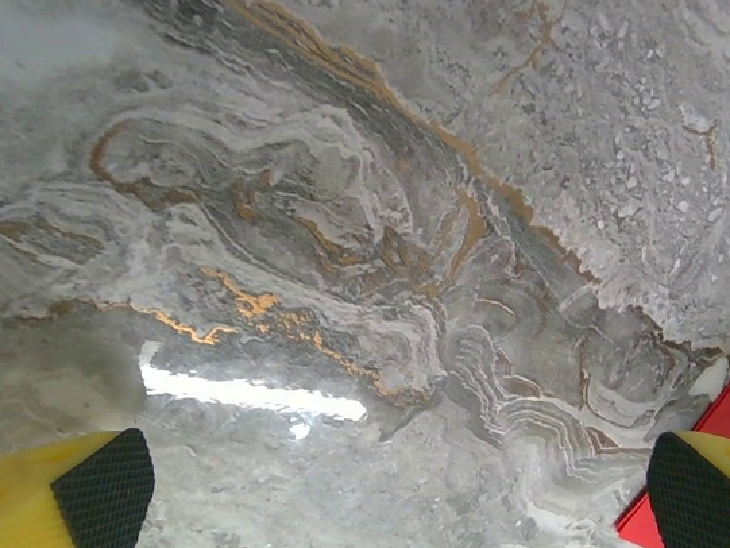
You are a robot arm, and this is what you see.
[INFO] the spot at (138,315) depth (from camera): 9.8 centimeters.
[INFO] the spot at (547,14) camera distance: 10.5 centimeters.
[INFO] the spot at (397,303) camera distance: 11.9 centimeters.
[INFO] closer: the spot at (309,338) or the spot at (58,520): The spot at (58,520).
[INFO] real distance the spot at (309,338) to the spot at (58,520): 5.4 centimeters.
